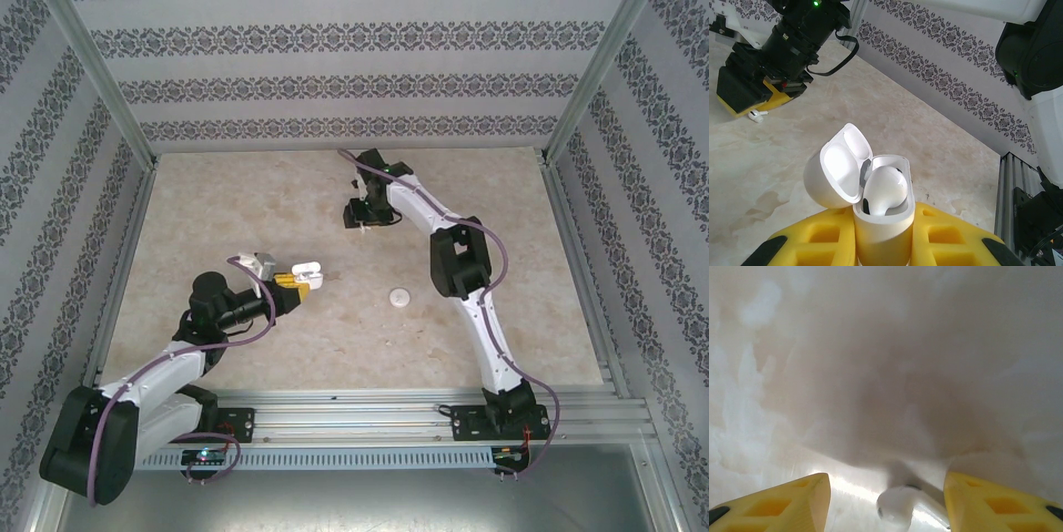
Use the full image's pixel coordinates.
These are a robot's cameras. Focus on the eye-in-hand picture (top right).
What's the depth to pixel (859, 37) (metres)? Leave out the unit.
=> 0.856
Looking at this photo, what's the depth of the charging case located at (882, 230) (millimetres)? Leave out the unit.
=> 66
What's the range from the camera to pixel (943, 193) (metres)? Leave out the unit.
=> 0.402
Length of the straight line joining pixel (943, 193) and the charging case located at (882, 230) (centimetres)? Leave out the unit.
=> 36.4
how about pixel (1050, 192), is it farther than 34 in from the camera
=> No
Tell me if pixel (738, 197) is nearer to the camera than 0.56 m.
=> Yes
